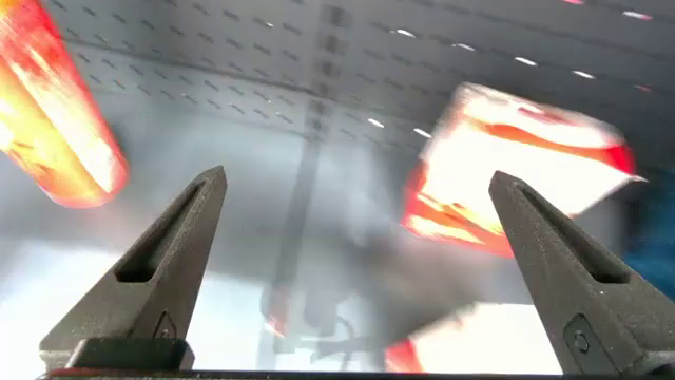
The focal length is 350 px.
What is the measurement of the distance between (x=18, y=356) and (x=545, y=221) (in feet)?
1.128

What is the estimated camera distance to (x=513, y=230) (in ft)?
0.342

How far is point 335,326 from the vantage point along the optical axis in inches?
11.67

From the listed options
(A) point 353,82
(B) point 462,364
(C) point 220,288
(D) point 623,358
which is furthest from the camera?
(A) point 353,82

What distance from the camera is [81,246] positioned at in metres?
0.301

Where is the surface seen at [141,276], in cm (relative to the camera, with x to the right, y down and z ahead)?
(-4.5, 2.0, 7.8)

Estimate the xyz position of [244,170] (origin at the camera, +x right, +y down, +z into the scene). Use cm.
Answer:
(-10.1, -2.0, 37.8)

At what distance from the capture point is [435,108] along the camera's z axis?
1.219ft

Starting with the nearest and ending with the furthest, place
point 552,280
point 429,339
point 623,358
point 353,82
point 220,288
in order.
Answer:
1. point 623,358
2. point 552,280
3. point 429,339
4. point 220,288
5. point 353,82

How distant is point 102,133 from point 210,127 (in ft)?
0.388

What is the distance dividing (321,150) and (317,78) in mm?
81

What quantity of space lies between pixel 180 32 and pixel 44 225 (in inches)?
8.78

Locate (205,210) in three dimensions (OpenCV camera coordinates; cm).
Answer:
(-3.8, 0.6, 9.8)

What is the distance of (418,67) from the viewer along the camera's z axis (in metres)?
0.334

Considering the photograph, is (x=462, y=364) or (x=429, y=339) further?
(x=429, y=339)

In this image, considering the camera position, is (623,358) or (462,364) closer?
(623,358)

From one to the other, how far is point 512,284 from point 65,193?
1.397 ft

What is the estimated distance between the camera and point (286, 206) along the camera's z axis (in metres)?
0.361

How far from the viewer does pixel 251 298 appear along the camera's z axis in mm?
299

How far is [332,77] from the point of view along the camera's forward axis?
14.33 inches

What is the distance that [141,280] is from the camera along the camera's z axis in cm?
7.8

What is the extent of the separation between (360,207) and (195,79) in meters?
0.238

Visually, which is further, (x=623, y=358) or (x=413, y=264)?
(x=413, y=264)
